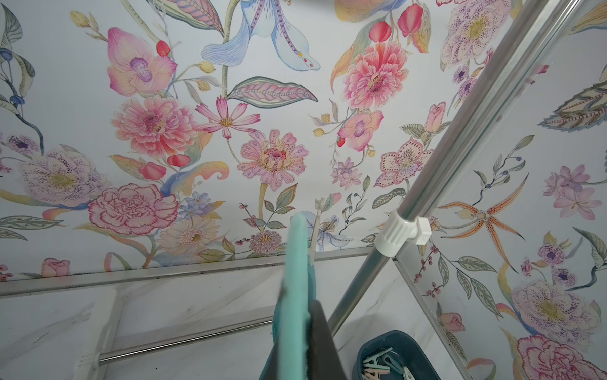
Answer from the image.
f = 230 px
[request] Point 221,174 and point 477,235: how much farther off is the second one?
A) 10.2 centimeters
B) 6.5 centimeters
[reply] A
[request] Range to point 171,218?
A) 50.2 centimeters
B) 76.2 centimeters
[reply] A
[request] Along the viewing direction, how far away is point 390,159?
A) 120.0 centimeters
B) 250.8 centimeters
C) 57.4 centimeters
[reply] C
[request] Please identify which of point 435,87 and point 242,111 is nearest the camera.
A) point 242,111
B) point 435,87
[reply] A
[request] Quick check: how far is point 221,174 from point 242,111?
A) 32.6 centimeters
B) 13.6 centimeters
C) 21.1 centimeters
D) 50.5 centimeters
[reply] B
[request] How far is point 47,320 from me, looking through this camera?
A) 29.5 centimeters
B) 43.1 centimeters
[reply] B
[request] How far apart, point to point, are point 390,159 and point 435,87?
A) 35.7 centimeters
B) 17.4 centimeters
C) 8.5 centimeters
D) 4.1 centimeters
[reply] B
